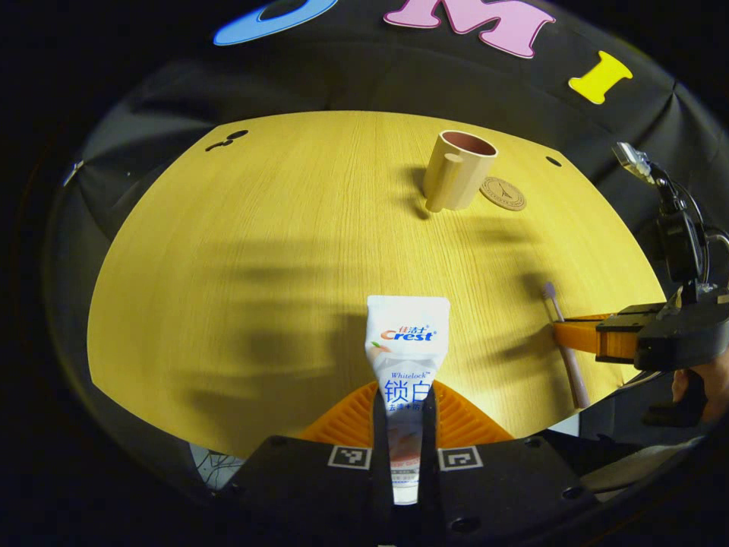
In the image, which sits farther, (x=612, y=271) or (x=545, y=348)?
(x=612, y=271)

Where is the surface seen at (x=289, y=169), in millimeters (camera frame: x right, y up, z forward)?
(-125, 185, 341)

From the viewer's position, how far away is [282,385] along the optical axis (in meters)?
0.185

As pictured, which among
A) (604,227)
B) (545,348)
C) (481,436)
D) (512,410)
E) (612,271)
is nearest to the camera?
(481,436)

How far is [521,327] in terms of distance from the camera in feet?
0.720

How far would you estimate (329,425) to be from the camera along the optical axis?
9.0cm

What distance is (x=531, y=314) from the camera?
22.8 centimetres

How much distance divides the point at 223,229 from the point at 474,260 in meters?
0.317

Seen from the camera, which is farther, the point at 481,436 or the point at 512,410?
the point at 512,410

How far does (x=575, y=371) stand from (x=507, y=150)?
1.808 ft

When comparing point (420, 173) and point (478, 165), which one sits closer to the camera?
point (478, 165)

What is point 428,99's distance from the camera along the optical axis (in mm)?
442

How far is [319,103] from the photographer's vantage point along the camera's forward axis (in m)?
0.466

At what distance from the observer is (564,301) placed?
0.777 ft

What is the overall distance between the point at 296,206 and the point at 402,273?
16.8 centimetres

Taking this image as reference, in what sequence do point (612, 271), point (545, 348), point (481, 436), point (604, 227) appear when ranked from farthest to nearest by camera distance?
point (604, 227)
point (612, 271)
point (545, 348)
point (481, 436)

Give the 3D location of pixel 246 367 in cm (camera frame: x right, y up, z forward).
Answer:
(-11.3, -9.5, 19.1)

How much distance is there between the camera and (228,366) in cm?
19.0

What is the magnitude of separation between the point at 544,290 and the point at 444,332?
0.213 m

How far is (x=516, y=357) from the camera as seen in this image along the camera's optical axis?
20.1 centimetres

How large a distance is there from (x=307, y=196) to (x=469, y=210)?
0.224 m

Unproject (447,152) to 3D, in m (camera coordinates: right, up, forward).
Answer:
(0.089, 0.161, 0.238)

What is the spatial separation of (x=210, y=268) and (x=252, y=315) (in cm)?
9.1
